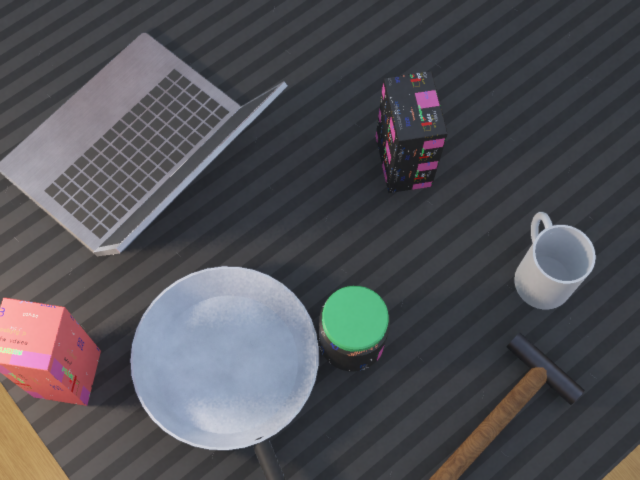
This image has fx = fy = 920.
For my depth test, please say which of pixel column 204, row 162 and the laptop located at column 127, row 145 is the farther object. the laptop located at column 127, row 145
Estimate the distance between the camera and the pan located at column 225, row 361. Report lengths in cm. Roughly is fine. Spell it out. one hundred twenty-one centimetres
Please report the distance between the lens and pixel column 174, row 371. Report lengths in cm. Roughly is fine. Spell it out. one hundred twenty-one centimetres
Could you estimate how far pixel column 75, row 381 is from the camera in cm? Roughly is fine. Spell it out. one hundred twelve centimetres
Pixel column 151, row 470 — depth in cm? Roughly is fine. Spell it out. one hundred sixteen centimetres
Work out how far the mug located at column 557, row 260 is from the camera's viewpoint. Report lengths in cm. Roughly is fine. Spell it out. one hundred twenty-seven centimetres
